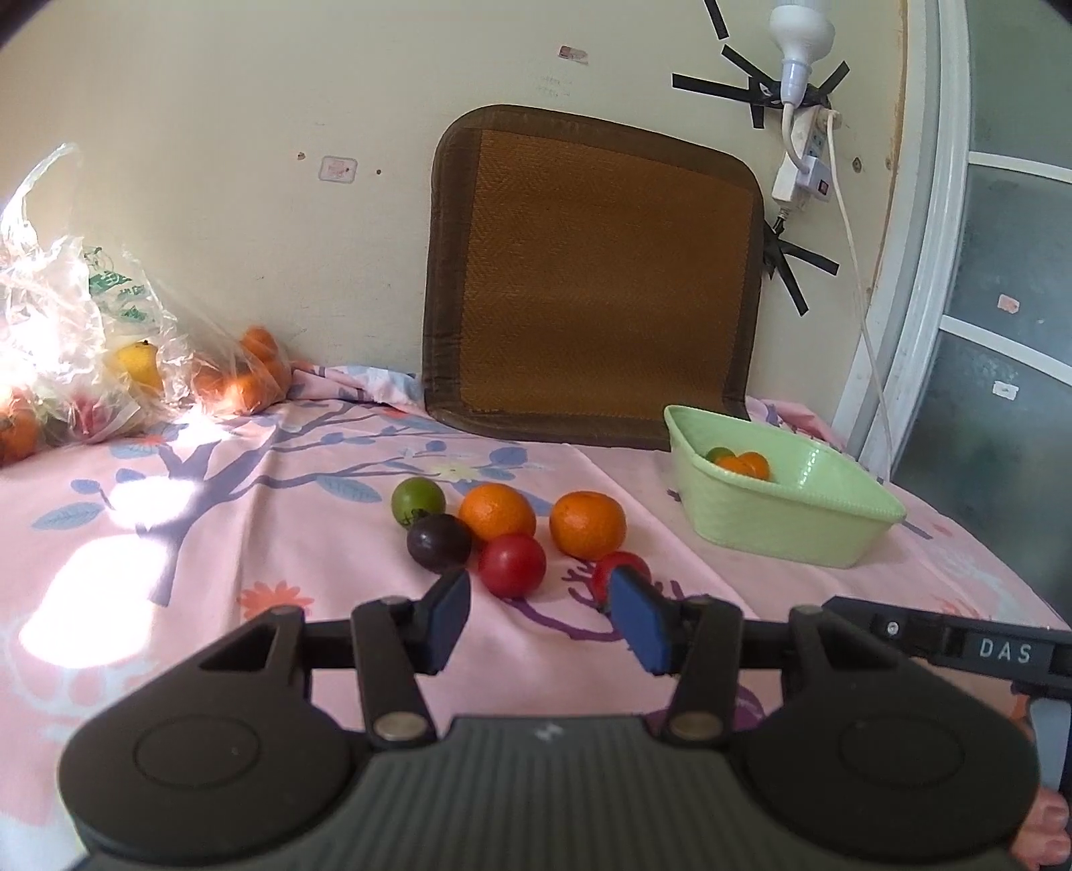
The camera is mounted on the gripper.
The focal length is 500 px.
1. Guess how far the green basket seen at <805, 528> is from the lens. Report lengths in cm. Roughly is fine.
~28 centimeters
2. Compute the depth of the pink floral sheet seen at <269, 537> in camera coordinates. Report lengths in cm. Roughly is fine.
~21 centimeters
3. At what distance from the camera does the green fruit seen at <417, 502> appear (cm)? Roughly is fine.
~24 centimeters
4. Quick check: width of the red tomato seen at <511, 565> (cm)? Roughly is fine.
~3 centimeters
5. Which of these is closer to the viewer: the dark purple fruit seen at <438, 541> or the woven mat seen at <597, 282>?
The dark purple fruit
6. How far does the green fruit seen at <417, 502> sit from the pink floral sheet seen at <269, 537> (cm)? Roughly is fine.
~8 centimeters
